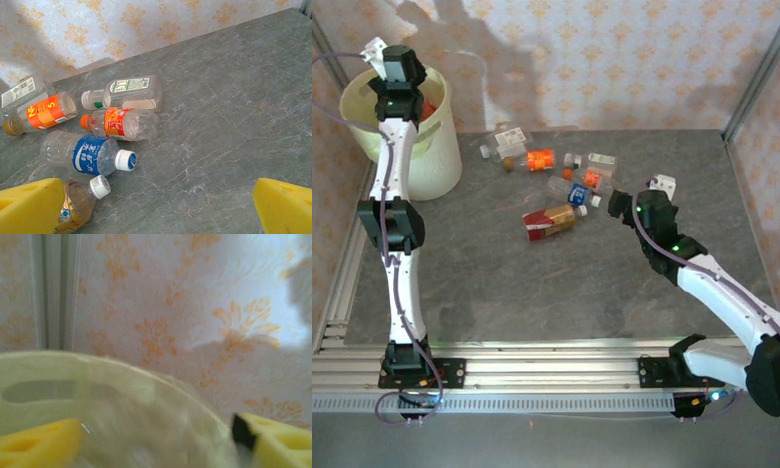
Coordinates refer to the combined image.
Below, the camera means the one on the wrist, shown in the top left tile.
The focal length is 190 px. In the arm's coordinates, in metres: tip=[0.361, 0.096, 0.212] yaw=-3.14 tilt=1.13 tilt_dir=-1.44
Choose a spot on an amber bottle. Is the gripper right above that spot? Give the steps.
Amber bottle: at (81, 204)
Spot straight below the gripper: (199, 233)
Gap right in the picture ≈ -0.148 m
Gap up in the picture ≈ 0.031 m
Picture right, in the arm's axes = (cos(yaw), sin(yaw)) = (cos(-3.14), sin(-3.14)) = (-1.000, -0.002)
Picture up, in the arm's axes = (-sin(yaw), cos(yaw)) = (0.002, -1.000)
Move = gap right × picture right + gap up × picture up = -0.148 × (-1.000, -0.002) + 0.031 × (0.002, -1.000) = (0.148, -0.031) m
Goal = tip + move = (0.361, 0.096) + (0.148, -0.031) = (0.509, 0.065) m
Length of the move = √(0.148² + (-0.031)²) = 0.151 m
Lined up (within 0.02 m)? 0.151 ≥ 0.02, so no
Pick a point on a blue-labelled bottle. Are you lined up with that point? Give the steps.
Blue-labelled bottle: at (90, 155)
Spot straight below the gripper: (199, 233)
Gap right in the picture ≈ -0.140 m
Gap up in the picture ≈ 0.096 m
Picture right, in the arm's axes = (cos(yaw), sin(yaw)) = (cos(-3.14), sin(-3.14)) = (-1.000, -0.002)
Picture up, in the arm's axes = (-sin(yaw), cos(yaw)) = (0.002, -1.000)
Move = gap right × picture right + gap up × picture up = -0.140 × (-1.000, -0.002) + 0.096 × (0.002, -1.000) = (0.140, -0.096) m
Goal = tip + move = (0.361, 0.096) + (0.140, -0.096) = (0.501, 0.000) m
Length of the move = √(0.140² + (-0.096)²) = 0.170 m
Lined up (within 0.02 m)? 0.170 ≥ 0.02, so no
